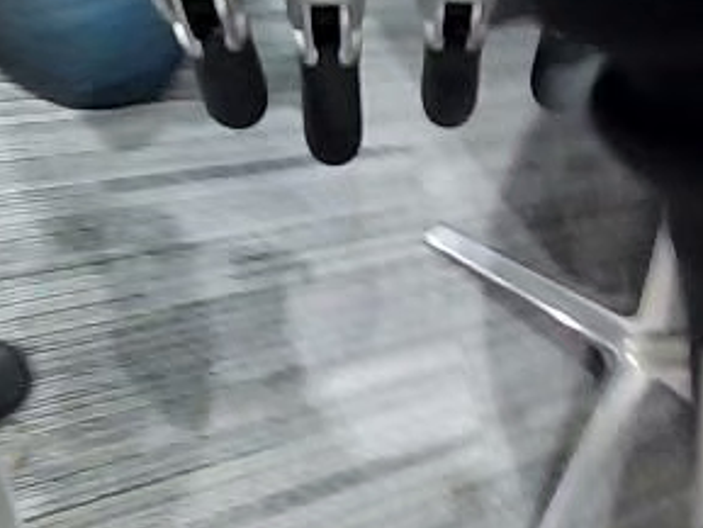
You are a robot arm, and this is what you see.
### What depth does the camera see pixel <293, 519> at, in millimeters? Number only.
616

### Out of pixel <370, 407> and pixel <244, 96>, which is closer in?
pixel <244, 96>

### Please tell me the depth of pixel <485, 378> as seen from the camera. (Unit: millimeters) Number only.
703

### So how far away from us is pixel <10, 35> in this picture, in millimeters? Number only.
525

